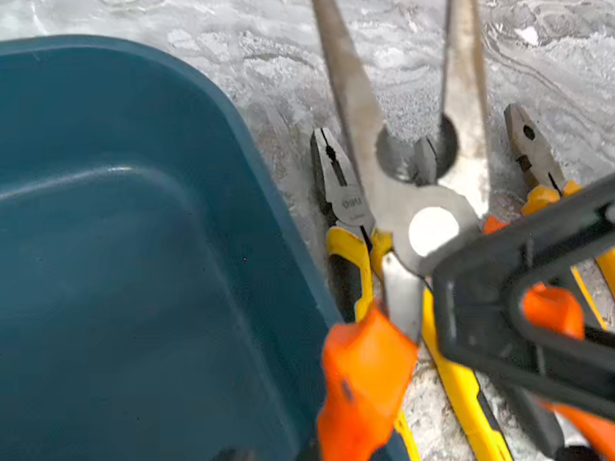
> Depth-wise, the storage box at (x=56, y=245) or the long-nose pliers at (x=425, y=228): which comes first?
the long-nose pliers
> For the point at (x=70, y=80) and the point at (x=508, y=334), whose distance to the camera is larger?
the point at (x=70, y=80)
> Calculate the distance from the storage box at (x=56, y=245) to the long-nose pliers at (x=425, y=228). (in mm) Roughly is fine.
168 mm
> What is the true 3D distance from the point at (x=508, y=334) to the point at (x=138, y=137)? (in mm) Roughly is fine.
180 mm
